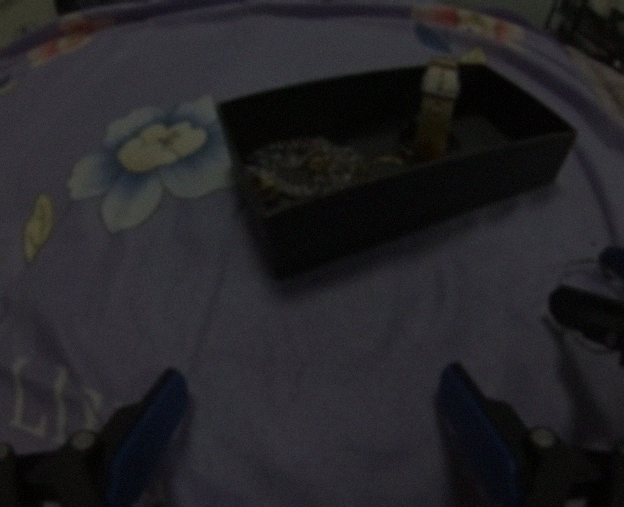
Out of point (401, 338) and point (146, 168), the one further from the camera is point (146, 168).
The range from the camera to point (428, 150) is 175 millimeters.
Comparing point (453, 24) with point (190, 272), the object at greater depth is point (453, 24).
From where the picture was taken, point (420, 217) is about 154 millimeters away.
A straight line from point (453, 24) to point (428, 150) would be 310 millimeters long.
